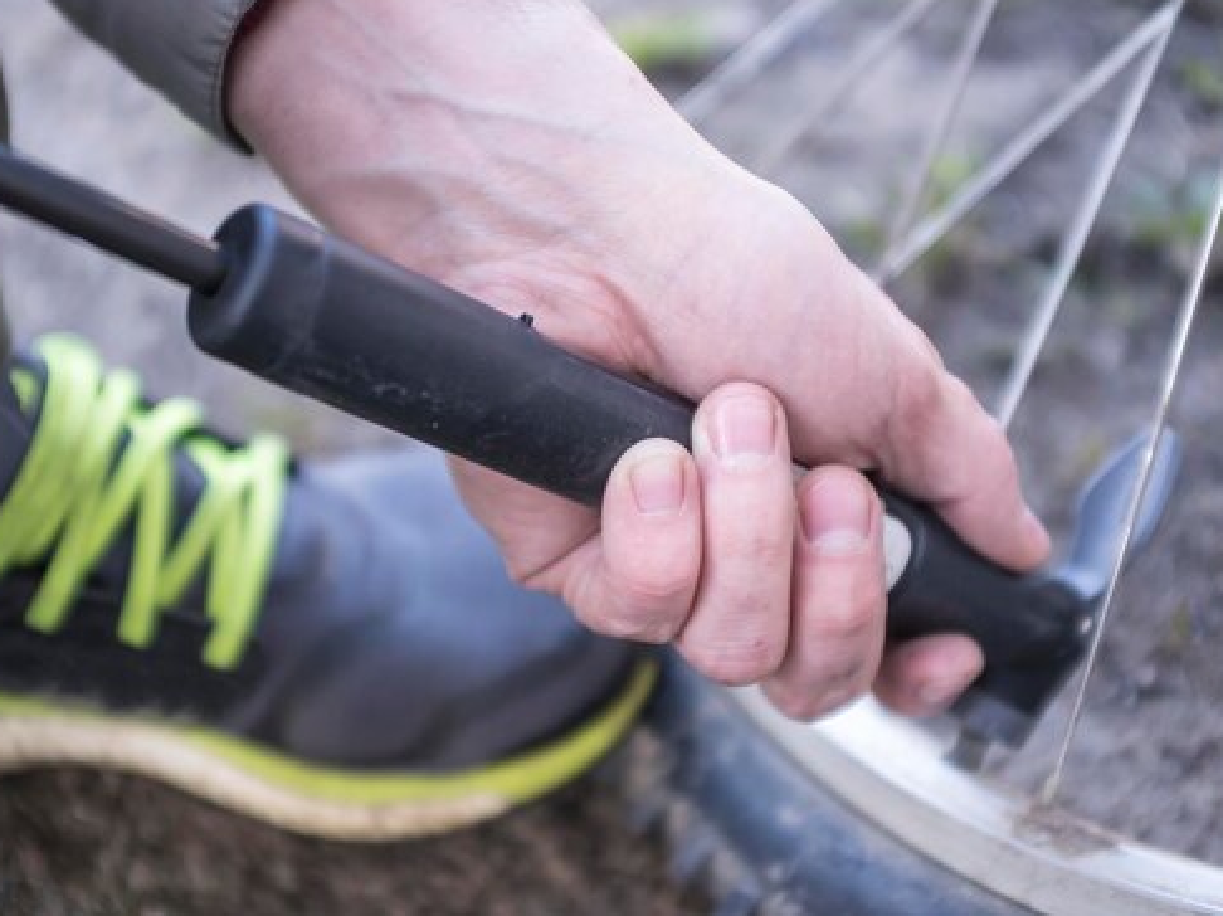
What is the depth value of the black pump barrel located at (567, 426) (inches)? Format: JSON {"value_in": 20.6}
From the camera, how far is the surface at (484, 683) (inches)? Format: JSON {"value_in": 26.1}
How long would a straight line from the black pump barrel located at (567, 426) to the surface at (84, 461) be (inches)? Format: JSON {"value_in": 6.4}
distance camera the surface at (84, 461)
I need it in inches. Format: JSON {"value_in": 25.0}
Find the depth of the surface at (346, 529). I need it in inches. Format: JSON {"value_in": 26.8}
